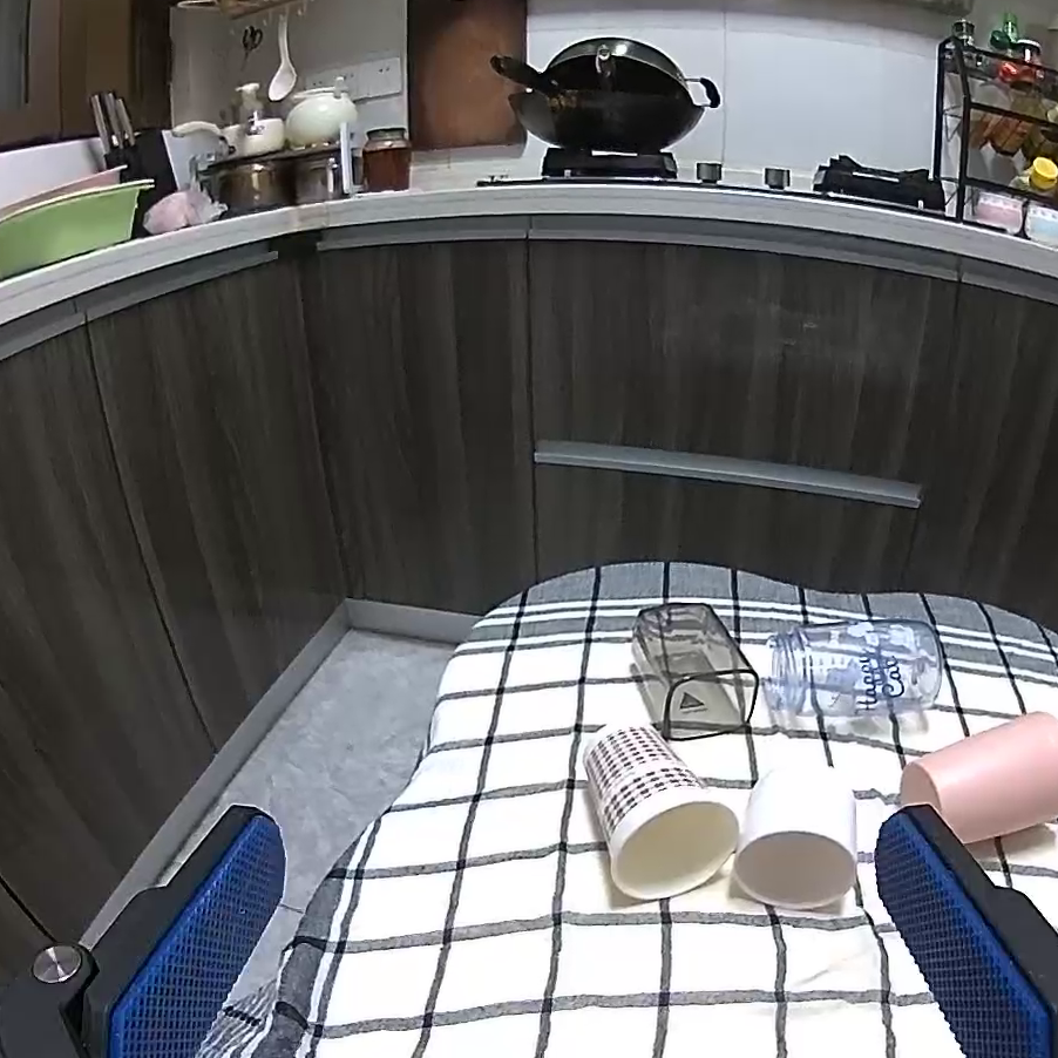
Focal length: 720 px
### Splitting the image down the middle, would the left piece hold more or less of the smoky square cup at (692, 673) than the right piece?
Less.

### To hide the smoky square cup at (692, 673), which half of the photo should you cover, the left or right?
Right.

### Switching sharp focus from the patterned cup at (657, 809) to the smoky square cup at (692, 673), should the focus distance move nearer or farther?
Farther.

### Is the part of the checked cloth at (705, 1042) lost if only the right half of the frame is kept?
No.

